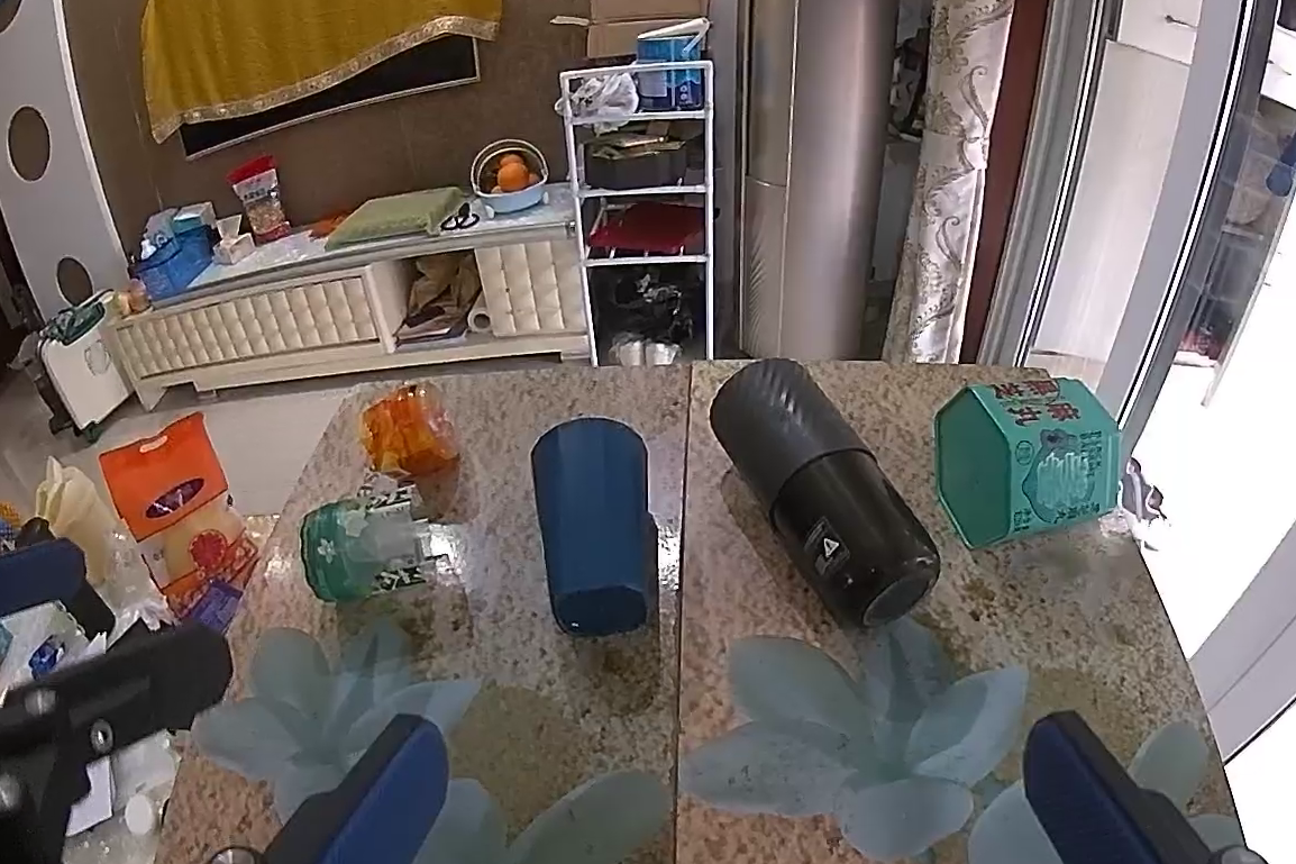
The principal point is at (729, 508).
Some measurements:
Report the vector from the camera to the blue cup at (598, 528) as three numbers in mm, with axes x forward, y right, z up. (374, -78, -4)
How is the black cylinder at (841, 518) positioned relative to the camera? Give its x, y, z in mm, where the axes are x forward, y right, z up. (370, 55, 1)
